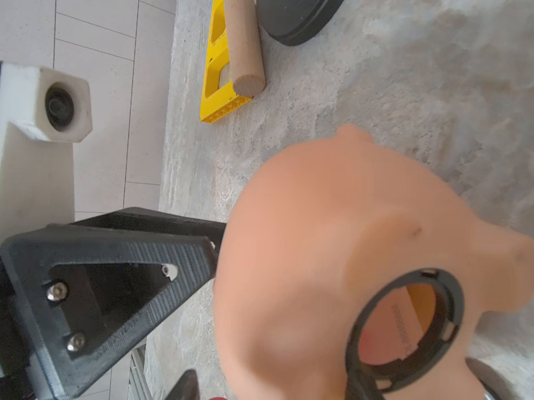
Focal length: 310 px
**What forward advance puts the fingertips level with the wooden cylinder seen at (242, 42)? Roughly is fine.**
About 25 cm.

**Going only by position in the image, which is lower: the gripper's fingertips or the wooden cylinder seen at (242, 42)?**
The gripper's fingertips.

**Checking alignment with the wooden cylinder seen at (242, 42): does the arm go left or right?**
Left.

